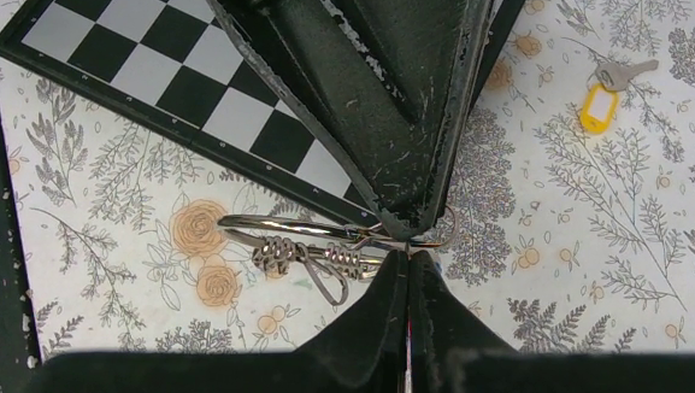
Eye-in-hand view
* **the yellow-headed key located at 598,104 range from camera (cm):** 37.5
* **deeper of pixel 145,267 and pixel 46,391:** pixel 145,267
* **spatial distance the yellow-headed key located at 598,104 to pixel 145,267 (cm):** 34.4
* **direct distance pixel 5,111–pixel 154,192 (cm):** 12.4
* **distance camera to pixel 5,111 (cm):** 39.8
* **camera proximity pixel 377,17 vs pixel 154,192:** pixel 377,17
